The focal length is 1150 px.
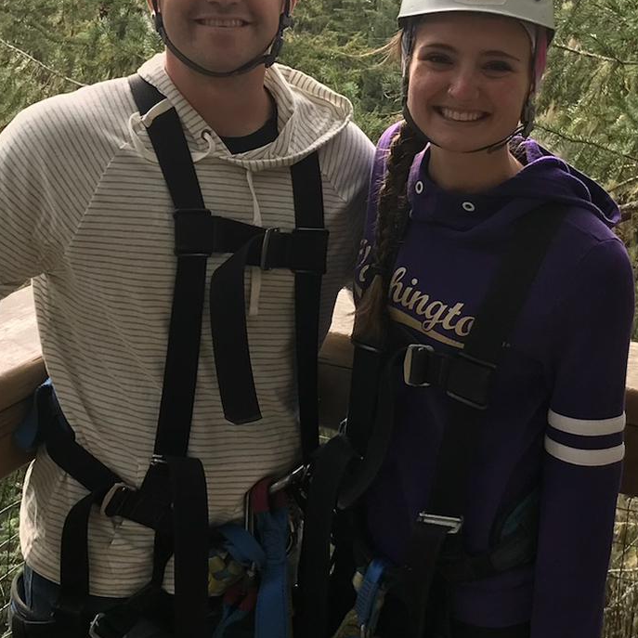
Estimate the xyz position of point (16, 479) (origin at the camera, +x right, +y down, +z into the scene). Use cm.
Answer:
(-168, 89, 654)

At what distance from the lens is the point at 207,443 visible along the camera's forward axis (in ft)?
5.45

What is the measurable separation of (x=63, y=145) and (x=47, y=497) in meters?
0.51

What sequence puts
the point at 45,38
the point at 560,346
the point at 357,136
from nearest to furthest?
the point at 560,346, the point at 357,136, the point at 45,38

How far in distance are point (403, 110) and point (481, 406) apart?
52 centimetres

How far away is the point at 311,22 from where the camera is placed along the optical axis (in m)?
28.2

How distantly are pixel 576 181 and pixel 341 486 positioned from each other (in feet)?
1.75

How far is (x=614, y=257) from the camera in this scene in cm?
150

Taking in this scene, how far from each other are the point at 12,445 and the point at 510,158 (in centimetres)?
83

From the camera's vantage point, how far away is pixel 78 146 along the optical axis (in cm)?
159

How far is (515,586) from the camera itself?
5.20 feet

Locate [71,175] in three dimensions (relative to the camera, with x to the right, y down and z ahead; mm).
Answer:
(-339, -198, 1583)

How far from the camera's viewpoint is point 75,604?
1679 millimetres

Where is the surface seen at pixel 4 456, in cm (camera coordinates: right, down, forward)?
(-45, 19, 168)

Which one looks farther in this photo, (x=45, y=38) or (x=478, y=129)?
(x=45, y=38)

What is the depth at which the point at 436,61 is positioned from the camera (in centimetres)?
163

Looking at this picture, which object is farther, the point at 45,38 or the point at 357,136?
the point at 45,38

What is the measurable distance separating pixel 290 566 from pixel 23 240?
2.07 ft

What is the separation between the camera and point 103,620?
1647 millimetres

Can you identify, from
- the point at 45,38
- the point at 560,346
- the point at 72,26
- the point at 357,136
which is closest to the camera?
the point at 560,346

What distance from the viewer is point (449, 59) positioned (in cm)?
162

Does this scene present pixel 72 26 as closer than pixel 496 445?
No

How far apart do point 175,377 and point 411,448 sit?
1.12 ft
